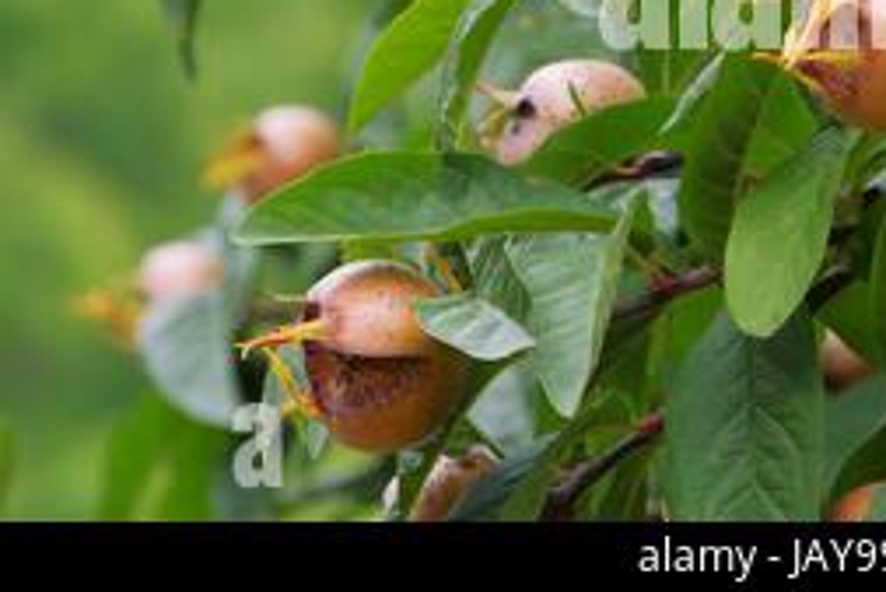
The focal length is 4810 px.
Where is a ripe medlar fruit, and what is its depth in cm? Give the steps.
Location: (372, 359)
Opposite edges: (320, 281), (421, 439)
Size in pixels = √((421 − 320)² + (439 − 281)²) = 188 px
Actual size ≈ 3.0 cm
Depth = focal length × actual size ÷ size in pixels = 4810 × 3.0 ÷ 188 = 76.8 cm
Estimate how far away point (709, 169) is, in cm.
78.5
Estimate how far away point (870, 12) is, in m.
0.72
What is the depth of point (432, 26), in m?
0.81
